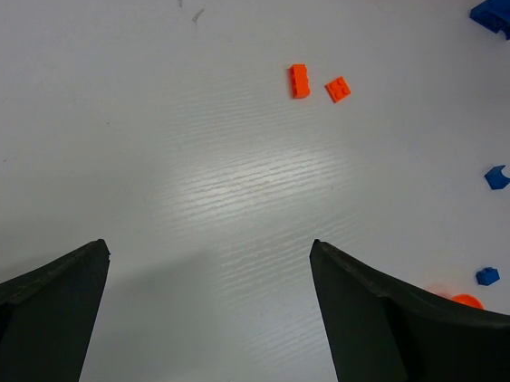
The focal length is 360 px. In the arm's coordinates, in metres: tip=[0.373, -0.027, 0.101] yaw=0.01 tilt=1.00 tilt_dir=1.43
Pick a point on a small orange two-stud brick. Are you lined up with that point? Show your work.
Small orange two-stud brick: at (299, 80)
Spot straight below the gripper: (180, 249)
Offset right in the image ≈ 0.085 m
Offset up in the image ≈ 0.125 m
Image right, in the arm's axes = (cos(yaw), sin(yaw)) = (cos(0.01), sin(0.01)) = (1.000, 0.010)
Image up, in the arm's axes = (-sin(yaw), cos(yaw)) = (-0.010, 1.000)
Move = offset right × image right + offset up × image up = 0.085 × (1.000, 0.010) + 0.125 × (-0.010, 1.000) = (0.084, 0.126) m
New position = tip + move = (0.373, -0.027) + (0.084, 0.126) = (0.457, 0.099) m
Length of the move = √(0.084² + 0.126²) = 0.151 m
Lined up (within 0.02 m)? 0.151 ≥ 0.02, so no
